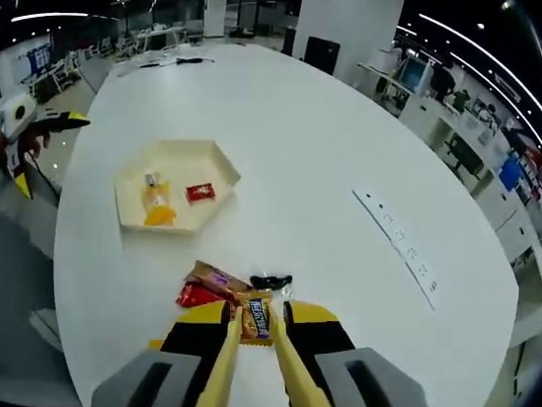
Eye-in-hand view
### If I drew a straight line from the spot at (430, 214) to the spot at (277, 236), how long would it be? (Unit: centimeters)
That's roughly 40.3 cm.

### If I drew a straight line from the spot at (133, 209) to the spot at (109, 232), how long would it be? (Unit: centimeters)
That's roughly 5.8 cm.

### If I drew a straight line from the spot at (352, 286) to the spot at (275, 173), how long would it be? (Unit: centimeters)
That's roughly 24.2 cm.

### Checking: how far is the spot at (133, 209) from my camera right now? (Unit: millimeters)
Looks like 282 mm.

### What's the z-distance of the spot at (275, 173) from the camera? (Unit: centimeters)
Roughly 39.2 cm from the viewpoint.

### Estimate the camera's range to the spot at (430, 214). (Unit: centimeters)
Approximately 40.8 cm.

